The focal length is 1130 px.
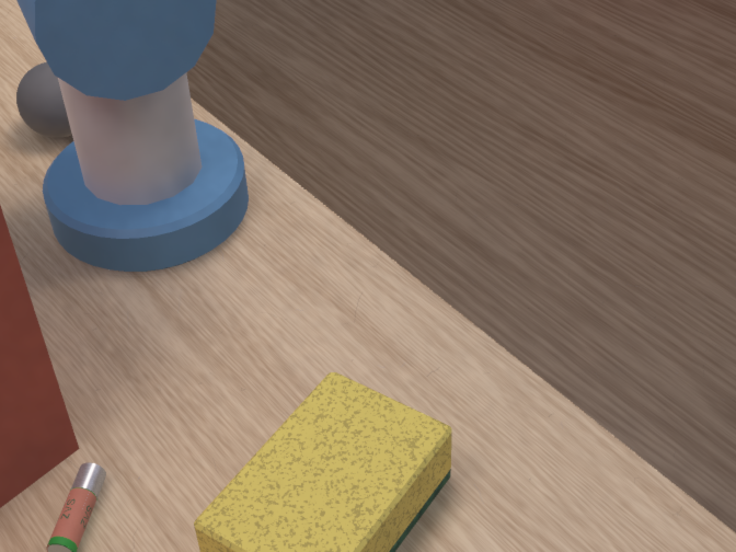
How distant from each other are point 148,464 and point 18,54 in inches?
17.82

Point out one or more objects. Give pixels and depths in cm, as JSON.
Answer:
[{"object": "battery", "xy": [77, 508], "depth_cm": 55.9}]

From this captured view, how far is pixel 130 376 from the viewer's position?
64.3cm

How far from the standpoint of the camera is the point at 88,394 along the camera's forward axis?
0.634 meters

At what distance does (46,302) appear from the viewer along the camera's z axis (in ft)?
2.268

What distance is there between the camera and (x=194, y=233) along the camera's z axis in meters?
0.699

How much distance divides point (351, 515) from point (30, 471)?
0.587ft

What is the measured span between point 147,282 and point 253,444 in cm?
15.2

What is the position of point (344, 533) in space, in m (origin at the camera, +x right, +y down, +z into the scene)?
(-0.011, 0.118, 0.514)

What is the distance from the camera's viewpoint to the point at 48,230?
74.3 centimetres

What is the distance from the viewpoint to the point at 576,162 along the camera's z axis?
5.982 ft

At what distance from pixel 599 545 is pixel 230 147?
14.01 inches

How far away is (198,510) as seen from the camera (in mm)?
573

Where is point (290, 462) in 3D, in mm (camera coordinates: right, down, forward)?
(-37, 90, 545)

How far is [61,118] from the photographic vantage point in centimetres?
79.0
